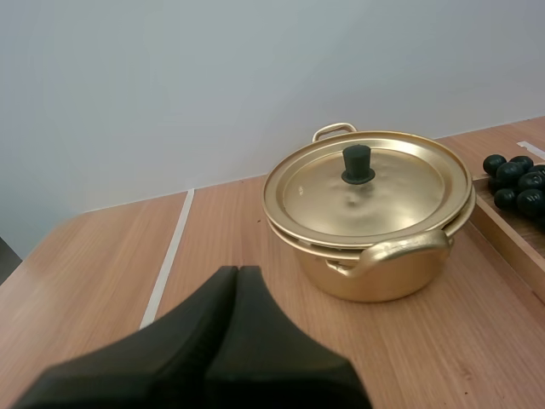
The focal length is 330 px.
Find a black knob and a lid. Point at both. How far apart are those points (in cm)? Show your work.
Black knob: at (358, 174), depth ≈ 27.0 cm
Lid: at (339, 193), depth ≈ 26.7 cm
Gap across the image ≈ 2.3 cm
Depth gap = 27.0 - 26.7 = 0.3 cm
Straight-line distance = √(gap across the image² + depth gap²) = √(2.3² + 0.3²) = 2.3 cm
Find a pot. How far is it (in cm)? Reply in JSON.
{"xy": [370, 204], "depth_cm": 24.7}
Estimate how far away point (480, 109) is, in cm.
46.0
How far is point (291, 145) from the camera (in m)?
0.477
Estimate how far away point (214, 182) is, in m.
0.506
